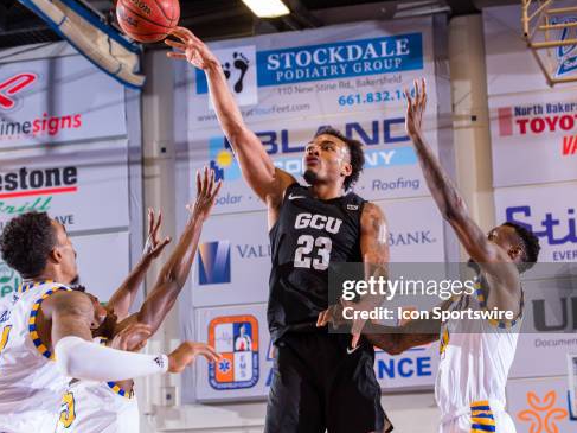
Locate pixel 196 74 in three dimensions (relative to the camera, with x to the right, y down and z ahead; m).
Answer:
(-1.02, -1.57, 11.04)

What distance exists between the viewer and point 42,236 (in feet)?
15.0

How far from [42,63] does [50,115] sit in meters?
0.67

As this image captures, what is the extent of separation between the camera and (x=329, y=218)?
549 centimetres

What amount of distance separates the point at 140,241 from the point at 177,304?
0.81 m

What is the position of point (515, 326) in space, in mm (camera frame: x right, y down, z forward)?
(1253, 607, 5555)

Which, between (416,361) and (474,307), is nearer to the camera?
(474,307)

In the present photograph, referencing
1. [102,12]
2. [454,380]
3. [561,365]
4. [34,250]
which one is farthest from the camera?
[102,12]

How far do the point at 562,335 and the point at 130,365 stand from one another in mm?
6537

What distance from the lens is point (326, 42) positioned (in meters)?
10.8

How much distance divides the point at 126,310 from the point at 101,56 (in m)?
4.97

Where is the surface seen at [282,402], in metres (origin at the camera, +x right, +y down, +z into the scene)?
(-0.03, 0.96, 5.16)

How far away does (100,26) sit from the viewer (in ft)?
35.0

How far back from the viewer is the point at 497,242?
5634 millimetres

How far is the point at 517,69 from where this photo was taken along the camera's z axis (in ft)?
33.9

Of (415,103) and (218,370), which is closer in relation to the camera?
(415,103)

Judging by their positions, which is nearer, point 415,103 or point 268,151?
point 415,103

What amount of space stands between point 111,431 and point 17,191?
626 cm

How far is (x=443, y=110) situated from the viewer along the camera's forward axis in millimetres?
10361

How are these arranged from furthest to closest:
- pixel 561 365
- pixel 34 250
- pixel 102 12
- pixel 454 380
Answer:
pixel 102 12 > pixel 561 365 > pixel 454 380 > pixel 34 250

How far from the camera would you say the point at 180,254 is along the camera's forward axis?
5632 millimetres

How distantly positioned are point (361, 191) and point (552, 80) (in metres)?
2.17

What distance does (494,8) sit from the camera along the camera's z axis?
10.5 meters
